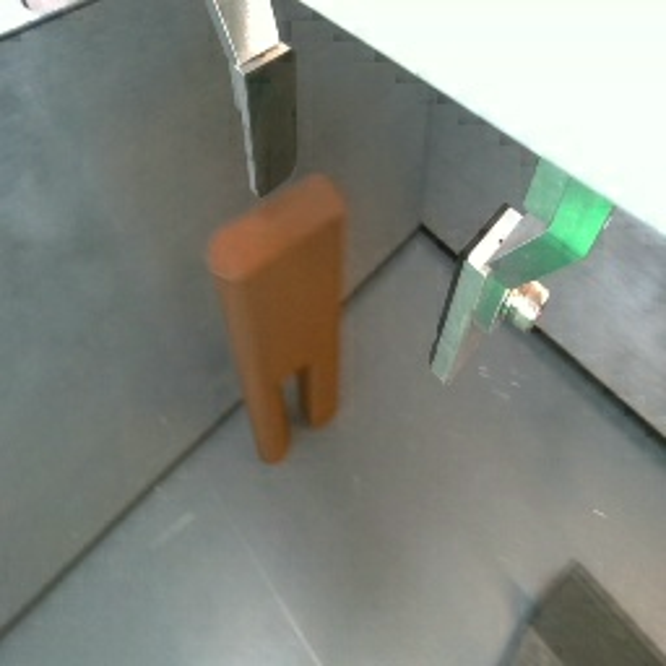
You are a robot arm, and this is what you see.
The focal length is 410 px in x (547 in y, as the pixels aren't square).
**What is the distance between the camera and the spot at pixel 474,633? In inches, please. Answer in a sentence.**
The spot at pixel 474,633 is at a depth of 9.6 in.

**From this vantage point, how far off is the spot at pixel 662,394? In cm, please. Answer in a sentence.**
Looking through the camera, the spot at pixel 662,394 is about 28.7 cm away.

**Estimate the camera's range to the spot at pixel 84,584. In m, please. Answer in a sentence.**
From where the picture was taken, the spot at pixel 84,584 is about 0.255 m away.

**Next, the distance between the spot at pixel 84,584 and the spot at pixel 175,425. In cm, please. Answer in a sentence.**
Measured in 3D, the distance from the spot at pixel 84,584 to the spot at pixel 175,425 is 9.0 cm.

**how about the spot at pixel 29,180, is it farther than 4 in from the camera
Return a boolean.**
True

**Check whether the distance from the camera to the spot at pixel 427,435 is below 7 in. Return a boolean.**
False

